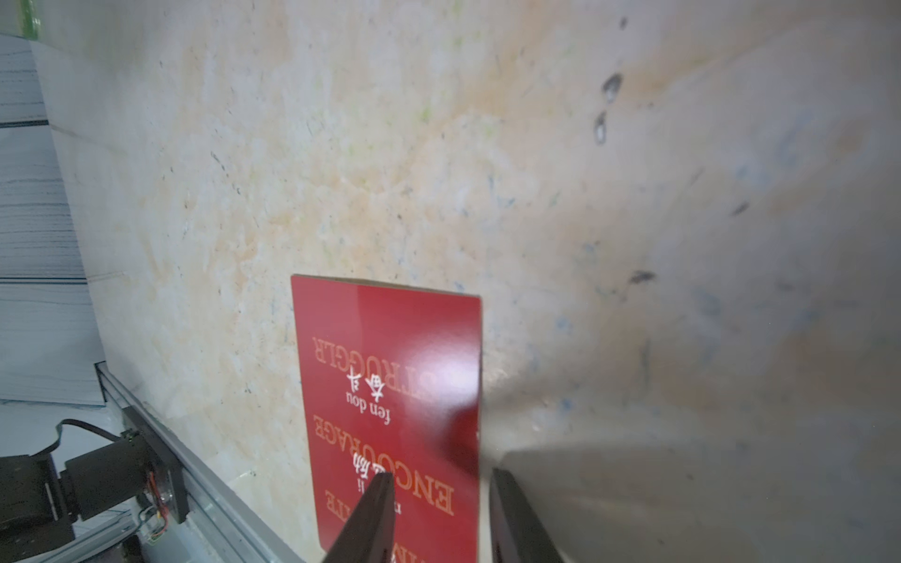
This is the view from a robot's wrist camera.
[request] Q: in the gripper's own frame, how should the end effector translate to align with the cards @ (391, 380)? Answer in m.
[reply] left: 0.020 m, then up: 0.013 m
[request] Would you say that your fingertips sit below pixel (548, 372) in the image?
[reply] yes
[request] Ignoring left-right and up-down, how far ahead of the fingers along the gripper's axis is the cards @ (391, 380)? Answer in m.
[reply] 0.025 m
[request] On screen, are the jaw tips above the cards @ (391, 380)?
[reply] no
